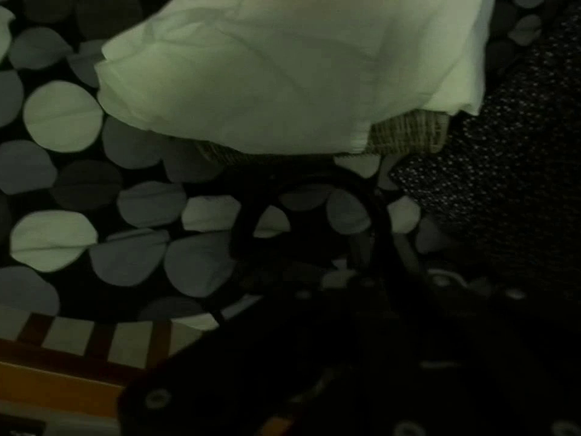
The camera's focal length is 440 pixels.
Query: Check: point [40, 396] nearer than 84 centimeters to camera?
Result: Yes
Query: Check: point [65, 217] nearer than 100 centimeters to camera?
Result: Yes
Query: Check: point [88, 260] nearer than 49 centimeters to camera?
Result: No
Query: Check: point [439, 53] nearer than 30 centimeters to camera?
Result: No
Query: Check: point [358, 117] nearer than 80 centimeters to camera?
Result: Yes
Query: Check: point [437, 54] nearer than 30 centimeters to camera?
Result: No
